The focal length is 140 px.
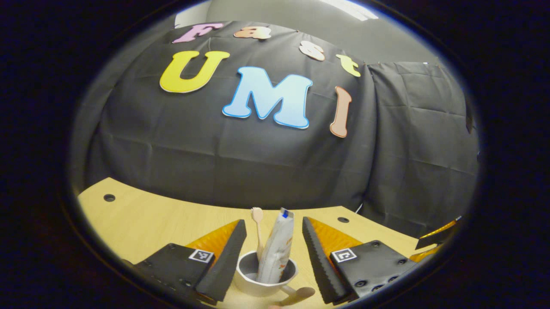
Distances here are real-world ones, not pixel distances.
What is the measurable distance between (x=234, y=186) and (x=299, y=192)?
1.181ft

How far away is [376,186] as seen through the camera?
0.855 metres

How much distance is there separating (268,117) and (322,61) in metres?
0.689

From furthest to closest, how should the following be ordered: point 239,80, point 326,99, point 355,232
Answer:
point 326,99 → point 239,80 → point 355,232

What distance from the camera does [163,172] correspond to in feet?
1.730

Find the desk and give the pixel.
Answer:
[142,219]

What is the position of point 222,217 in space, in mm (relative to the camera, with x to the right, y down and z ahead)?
(-186, 231, 415)

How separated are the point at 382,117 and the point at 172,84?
58.48 inches

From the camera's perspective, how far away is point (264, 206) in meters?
0.699

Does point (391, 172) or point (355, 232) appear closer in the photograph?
point (355, 232)

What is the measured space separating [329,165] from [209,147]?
2.211 feet

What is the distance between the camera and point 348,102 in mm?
795

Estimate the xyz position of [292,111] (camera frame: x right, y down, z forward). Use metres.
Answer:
(0.090, -0.288, 0.693)

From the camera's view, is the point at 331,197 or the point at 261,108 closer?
the point at 261,108

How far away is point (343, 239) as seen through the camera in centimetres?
7.6

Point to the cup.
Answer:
(258,287)

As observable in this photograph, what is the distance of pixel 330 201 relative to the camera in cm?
82.7

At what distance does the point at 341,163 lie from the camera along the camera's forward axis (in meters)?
0.809

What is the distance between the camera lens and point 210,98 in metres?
0.568
